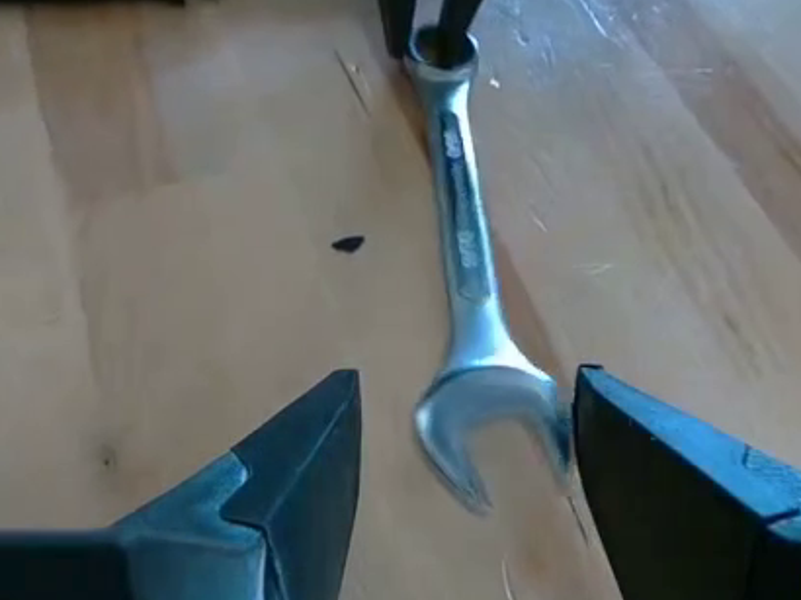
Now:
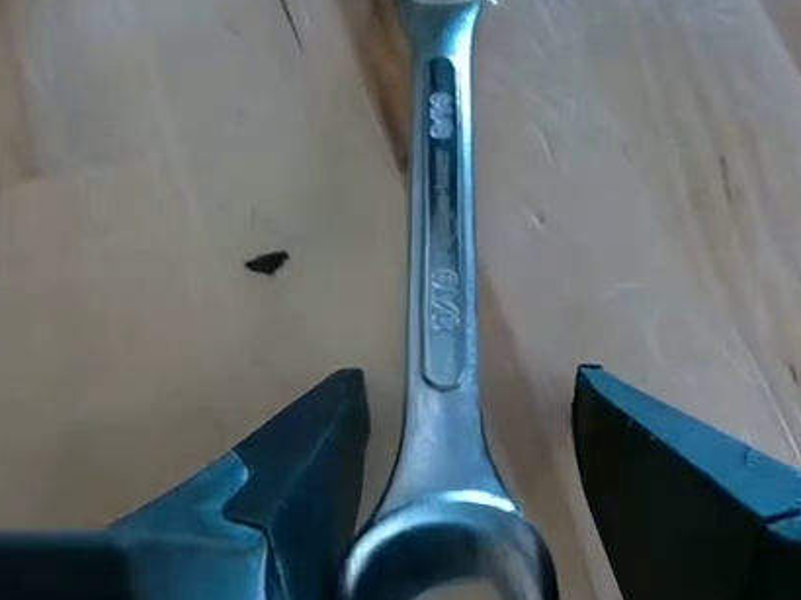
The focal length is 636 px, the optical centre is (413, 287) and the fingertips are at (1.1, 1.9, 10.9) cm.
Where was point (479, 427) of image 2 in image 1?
[502, 323]
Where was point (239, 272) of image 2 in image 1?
[326, 251]
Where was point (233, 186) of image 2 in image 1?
[319, 194]
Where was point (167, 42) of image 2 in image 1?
[268, 100]
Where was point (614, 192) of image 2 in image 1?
[590, 204]
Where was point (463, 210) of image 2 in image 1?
[474, 200]
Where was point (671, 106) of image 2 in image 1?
[624, 152]
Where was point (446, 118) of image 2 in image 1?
[456, 145]
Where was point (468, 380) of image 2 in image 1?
[491, 298]
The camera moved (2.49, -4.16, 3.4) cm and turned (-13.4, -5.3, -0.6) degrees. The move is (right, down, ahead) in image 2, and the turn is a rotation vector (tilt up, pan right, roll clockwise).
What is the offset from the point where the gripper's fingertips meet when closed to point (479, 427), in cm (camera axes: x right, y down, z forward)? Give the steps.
Same point in image 1: (502, 323)
Lens distortion: small
Corrected for the turn = (502, 323) rotated by (13.4, 5.3, 0.6) degrees = (565, 174)
Parallax in y = 174 - 427 = -253 px
Pixels from centre = 174 - 287 = -113 px
Depth = (focal length × move down - pixels from centre × move ahead) / parallax = (636 × (-4.16) - (-113) × 3.4) / (-253) = (-2645.76 - (-384.2)) / (-253) = -2261.56 / (-253) = 8.9 cm
Right of the camera = (x - centre x) × depth / focal length = (479 - 413) × 8.9 / 636 = 0.9 cm
Down from the camera = (y - centre y) × depth / focal length = (427 - 287) × 8.9 / 636 = 2.0 cm
From the fingertips = (right, down, depth) - fingertips = (0.9, 2.0, 8.9) - (1.1, 1.9, 10.9) = (-0.2, 0.1, -2.0) cm
Between the fingers? yes
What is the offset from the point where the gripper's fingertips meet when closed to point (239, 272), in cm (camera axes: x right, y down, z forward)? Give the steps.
Same point in image 1: (326, 251)
Lens distortion: small
Corrected for the turn = (326, 251) rotated by (13.4, 5.3, 0.6) degrees = (384, 97)
Parallax in y = 97 - 272 = -175 px
Pixels from centre = 97 - 287 = -190 px
Depth = (focal length × move down - pixels from centre × move ahead) / parallax = (636 × (-4.16) - (-190) × 3.4) / (-175) = (-2645.76 - (-646)) / (-175) = -1999.76 / (-175) = 11.4 cm
Right of the camera = (x - centre x) × depth / focal length = (239 - 413) × 11.4 / 636 = -3.1 cm
Down from the camera = (y - centre y) × depth / focal length = (272 - 287) × 11.4 / 636 = -0.3 cm
From the fingertips = (right, down, depth) - fingertips = (-3.1, -0.3, 11.4) - (1.1, 1.9, 10.9) = (-4.2, -2.2, 0.5) cm
Between the fingers? no
